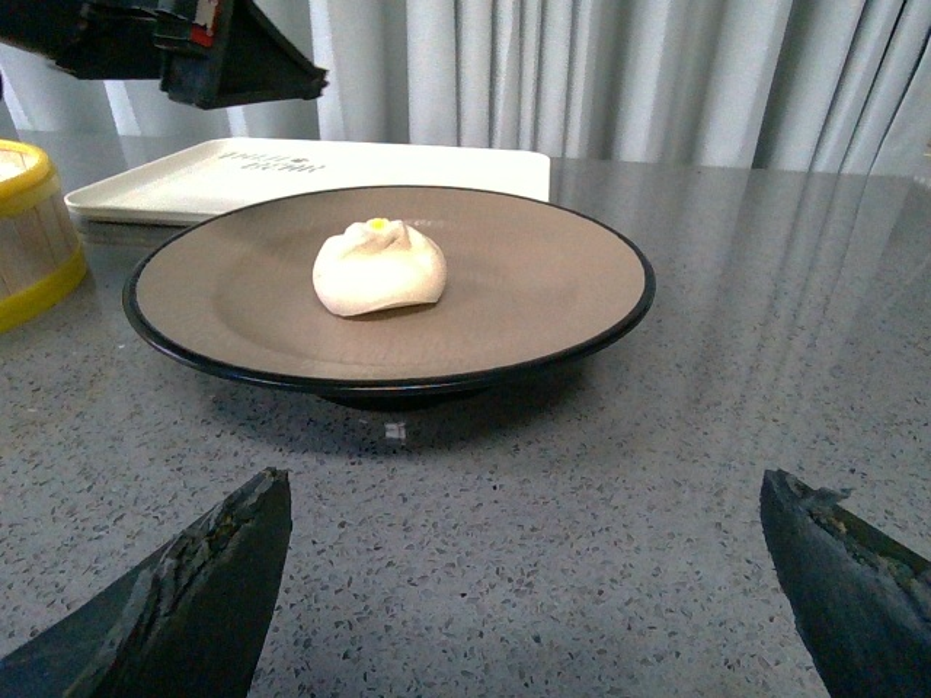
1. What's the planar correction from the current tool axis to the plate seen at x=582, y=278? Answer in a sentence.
The gripper should go 4.7 cm right and 3.6 cm down.
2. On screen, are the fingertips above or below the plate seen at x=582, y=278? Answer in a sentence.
In the 2D image, the fingertips are below the plate seen at x=582, y=278.
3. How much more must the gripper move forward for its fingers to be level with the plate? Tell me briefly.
18.1 cm along the approach axis.
